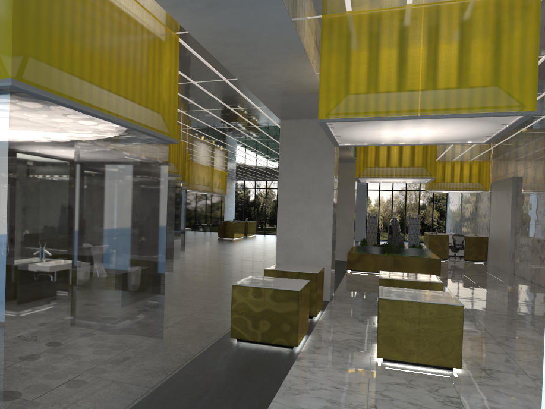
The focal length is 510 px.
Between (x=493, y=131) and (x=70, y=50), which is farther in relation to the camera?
(x=493, y=131)

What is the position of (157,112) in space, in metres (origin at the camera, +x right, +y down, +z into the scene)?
(-2.02, -1.66, 8.90)

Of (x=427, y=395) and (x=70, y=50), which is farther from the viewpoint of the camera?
(x=427, y=395)

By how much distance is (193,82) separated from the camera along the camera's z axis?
43.8 ft

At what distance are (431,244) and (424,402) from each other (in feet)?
86.6

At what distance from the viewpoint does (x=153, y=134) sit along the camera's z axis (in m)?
8.66

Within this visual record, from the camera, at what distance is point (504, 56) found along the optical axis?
8544mm

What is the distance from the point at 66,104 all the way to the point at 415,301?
21.5 feet

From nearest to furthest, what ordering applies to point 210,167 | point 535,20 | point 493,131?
point 535,20
point 493,131
point 210,167

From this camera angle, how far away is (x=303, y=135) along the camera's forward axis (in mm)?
15795

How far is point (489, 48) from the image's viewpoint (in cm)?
858

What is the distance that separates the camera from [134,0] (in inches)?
312

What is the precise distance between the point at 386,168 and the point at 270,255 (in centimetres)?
982

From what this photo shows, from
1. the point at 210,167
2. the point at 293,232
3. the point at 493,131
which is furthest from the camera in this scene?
the point at 210,167

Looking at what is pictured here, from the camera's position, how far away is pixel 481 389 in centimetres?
848

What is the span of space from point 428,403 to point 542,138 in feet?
60.0

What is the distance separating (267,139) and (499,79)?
52.3 ft

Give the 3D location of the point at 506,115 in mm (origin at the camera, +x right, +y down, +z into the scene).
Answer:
(3400, -1317, 8561)

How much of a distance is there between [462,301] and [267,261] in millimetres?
11269

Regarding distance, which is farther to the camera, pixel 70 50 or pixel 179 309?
pixel 179 309

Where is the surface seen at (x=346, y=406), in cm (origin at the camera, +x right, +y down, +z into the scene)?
(95, 271, 713)

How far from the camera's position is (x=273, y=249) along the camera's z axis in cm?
3471

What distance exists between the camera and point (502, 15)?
28.1ft
